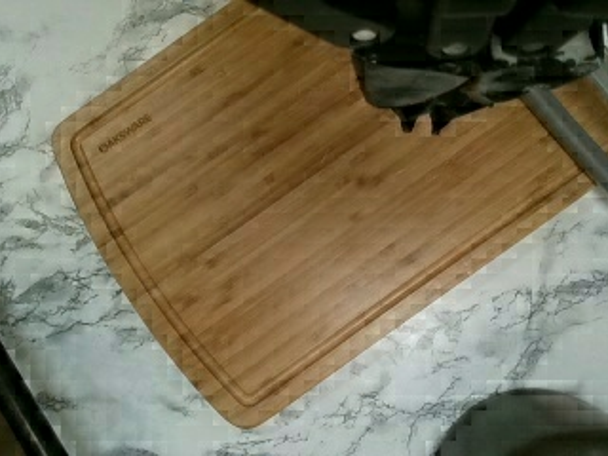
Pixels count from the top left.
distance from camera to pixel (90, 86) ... 20.3 inches.
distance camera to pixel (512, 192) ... 17.8 inches.
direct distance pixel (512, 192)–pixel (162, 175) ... 11.0 inches.
